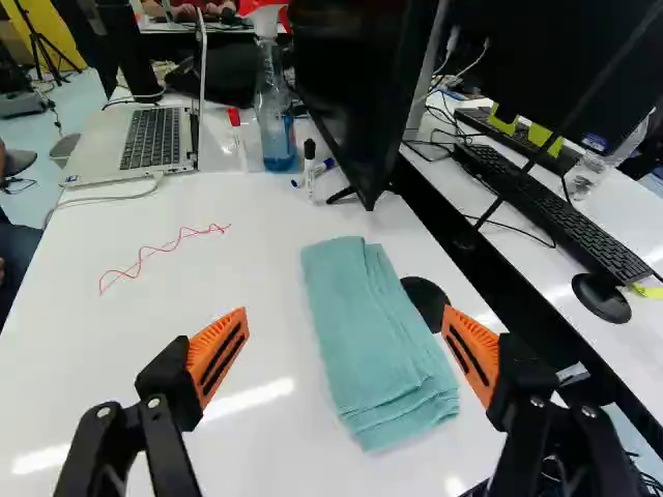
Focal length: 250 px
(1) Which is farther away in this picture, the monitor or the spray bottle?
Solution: The spray bottle.
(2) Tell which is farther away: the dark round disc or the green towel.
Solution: The dark round disc.
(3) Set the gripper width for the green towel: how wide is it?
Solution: 0.130 meters.
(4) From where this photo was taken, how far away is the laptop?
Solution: 0.533 meters.
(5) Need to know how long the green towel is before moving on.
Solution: 0.250 meters.
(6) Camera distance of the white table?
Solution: 0.421 meters.
